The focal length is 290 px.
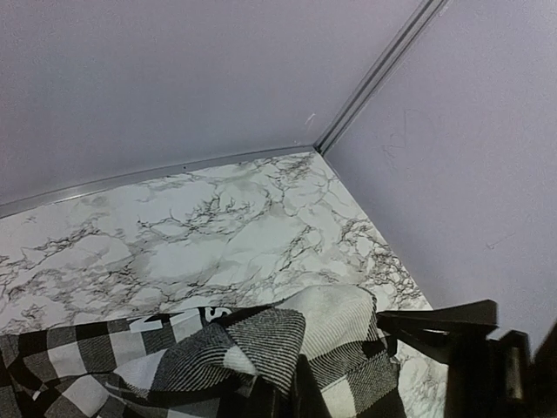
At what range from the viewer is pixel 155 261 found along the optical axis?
0.38 m

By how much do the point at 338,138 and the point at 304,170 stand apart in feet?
0.54

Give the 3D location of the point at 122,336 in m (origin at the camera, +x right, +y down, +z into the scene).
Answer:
(-0.165, 0.124, 0.252)

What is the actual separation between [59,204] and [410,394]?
2.150ft

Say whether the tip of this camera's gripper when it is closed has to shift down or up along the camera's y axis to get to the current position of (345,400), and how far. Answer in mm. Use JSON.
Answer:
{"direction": "down", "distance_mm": 17}

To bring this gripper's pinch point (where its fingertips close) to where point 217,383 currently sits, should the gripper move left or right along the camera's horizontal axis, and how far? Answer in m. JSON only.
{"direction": "left", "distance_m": 0.022}

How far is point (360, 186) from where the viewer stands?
72.8 centimetres

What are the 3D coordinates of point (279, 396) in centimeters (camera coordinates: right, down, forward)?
(-0.1, 5.0, 7.0)

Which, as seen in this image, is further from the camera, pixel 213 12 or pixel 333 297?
pixel 213 12

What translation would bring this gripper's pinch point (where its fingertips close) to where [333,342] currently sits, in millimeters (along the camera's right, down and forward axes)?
(17, -6, 8)

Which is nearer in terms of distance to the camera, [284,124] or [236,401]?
[236,401]

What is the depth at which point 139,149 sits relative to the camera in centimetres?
41.6

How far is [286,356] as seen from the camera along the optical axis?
0.08 m

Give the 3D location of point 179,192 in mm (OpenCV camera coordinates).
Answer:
(-172, -38, 463)

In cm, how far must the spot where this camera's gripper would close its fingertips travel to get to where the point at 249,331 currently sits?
2.1

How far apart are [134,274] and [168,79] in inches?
10.36

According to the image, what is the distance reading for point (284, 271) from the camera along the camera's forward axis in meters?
0.47

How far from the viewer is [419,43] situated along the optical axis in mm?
515

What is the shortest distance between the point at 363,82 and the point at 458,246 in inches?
16.87

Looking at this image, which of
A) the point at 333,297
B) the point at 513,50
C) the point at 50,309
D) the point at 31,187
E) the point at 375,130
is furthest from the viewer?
the point at 375,130

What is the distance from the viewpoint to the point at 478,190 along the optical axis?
1.682 ft

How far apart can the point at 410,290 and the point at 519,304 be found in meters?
0.26

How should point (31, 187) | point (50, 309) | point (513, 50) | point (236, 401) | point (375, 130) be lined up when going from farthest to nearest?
point (375, 130) > point (513, 50) > point (31, 187) > point (50, 309) > point (236, 401)

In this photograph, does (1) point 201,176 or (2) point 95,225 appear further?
(1) point 201,176

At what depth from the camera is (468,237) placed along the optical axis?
0.55 metres

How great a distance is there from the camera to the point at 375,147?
668mm

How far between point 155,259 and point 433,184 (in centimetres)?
56.2
